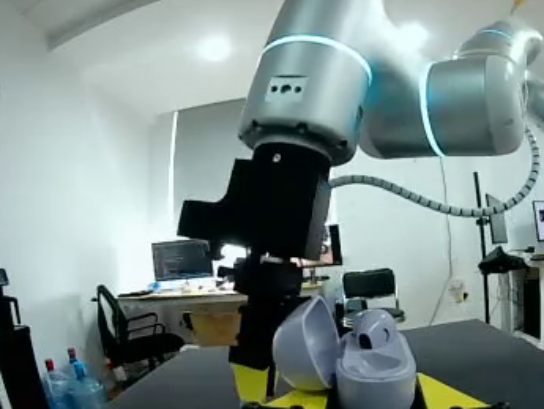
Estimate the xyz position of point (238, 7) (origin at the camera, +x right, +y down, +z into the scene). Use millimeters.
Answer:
(-303, -1245, 1862)

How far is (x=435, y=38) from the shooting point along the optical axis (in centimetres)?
203.7

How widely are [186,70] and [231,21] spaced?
0.71 meters

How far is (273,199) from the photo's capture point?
0.738 feet

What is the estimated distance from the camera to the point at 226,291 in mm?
2323

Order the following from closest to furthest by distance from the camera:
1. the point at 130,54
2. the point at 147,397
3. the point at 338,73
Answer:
1. the point at 338,73
2. the point at 147,397
3. the point at 130,54

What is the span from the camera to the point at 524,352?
1.145ft

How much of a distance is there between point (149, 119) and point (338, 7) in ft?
11.46

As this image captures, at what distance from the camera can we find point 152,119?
3368 millimetres

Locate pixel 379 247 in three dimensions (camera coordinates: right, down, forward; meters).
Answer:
(0.912, 0.361, 2.716)

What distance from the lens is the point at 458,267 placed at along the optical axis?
99.94 inches

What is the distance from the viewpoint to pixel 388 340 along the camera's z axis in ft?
0.32

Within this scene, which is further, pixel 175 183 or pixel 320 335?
pixel 175 183

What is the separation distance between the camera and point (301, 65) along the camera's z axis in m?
0.23

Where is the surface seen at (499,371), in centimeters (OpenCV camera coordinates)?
(28.5, 21.8, 31.7)

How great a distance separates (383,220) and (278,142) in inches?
105.96

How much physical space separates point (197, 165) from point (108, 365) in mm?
1930

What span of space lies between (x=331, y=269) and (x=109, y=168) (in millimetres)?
2159

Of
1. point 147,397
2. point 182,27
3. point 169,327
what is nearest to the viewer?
point 147,397

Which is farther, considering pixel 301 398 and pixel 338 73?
pixel 338 73

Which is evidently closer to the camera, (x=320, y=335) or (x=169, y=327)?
(x=320, y=335)

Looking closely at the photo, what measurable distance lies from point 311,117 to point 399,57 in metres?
0.12

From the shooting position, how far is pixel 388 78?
0.861 ft
